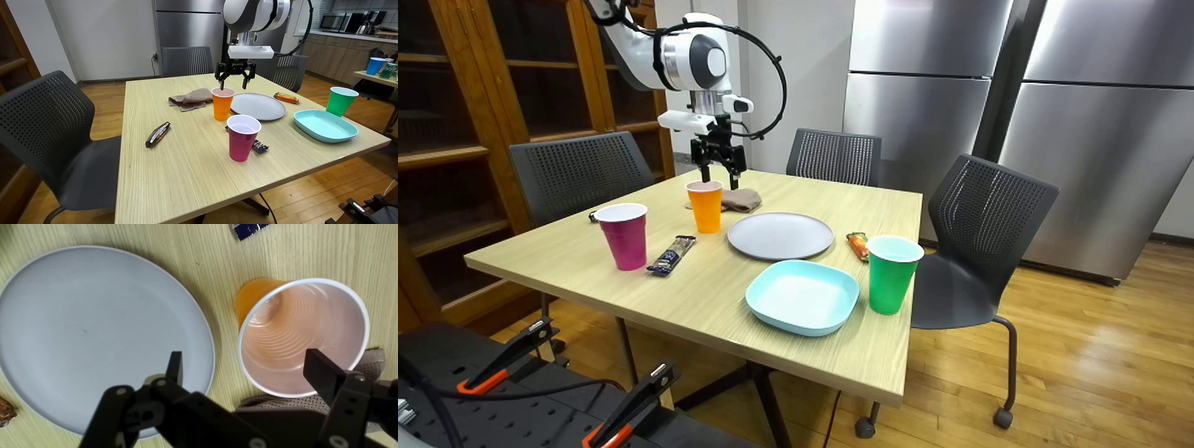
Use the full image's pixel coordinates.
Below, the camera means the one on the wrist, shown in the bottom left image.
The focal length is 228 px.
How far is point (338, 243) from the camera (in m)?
0.246
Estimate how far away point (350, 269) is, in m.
0.256
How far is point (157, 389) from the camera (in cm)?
11.1
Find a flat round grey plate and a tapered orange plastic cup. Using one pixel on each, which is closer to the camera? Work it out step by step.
Flat round grey plate: pixel (102, 328), depth ≈ 28.1 cm
Tapered orange plastic cup: pixel (292, 331), depth ≈ 24.6 cm
Comparison: 24.6 < 28.1
Answer: tapered orange plastic cup
